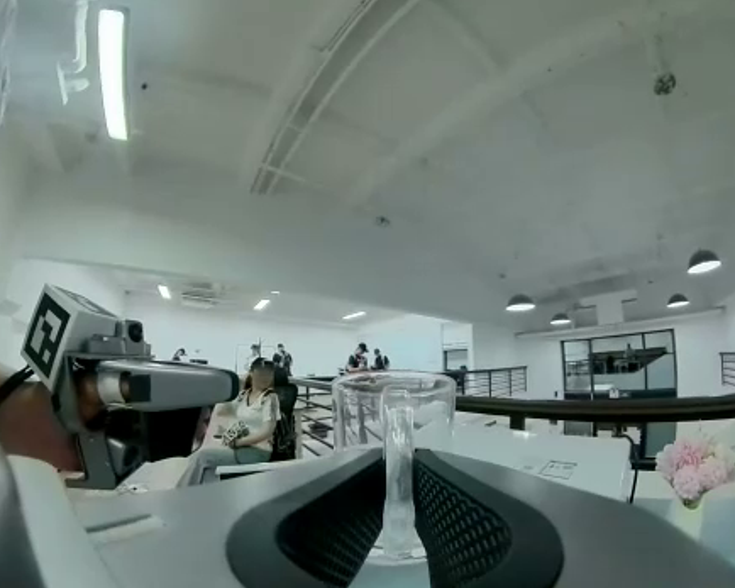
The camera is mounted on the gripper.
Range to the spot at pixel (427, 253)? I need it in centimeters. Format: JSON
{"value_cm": 483}
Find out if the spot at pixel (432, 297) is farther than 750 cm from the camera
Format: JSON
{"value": false}
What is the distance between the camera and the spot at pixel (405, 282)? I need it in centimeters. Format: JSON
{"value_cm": 457}
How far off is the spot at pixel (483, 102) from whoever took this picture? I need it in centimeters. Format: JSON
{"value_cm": 209}
